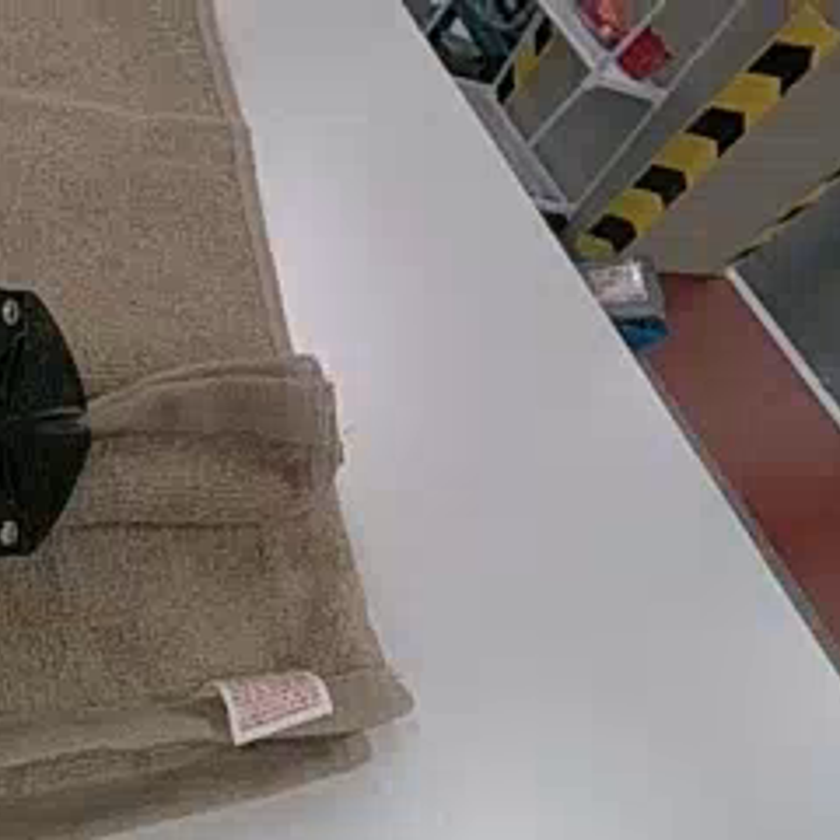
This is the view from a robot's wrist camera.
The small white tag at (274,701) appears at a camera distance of 205 mm.
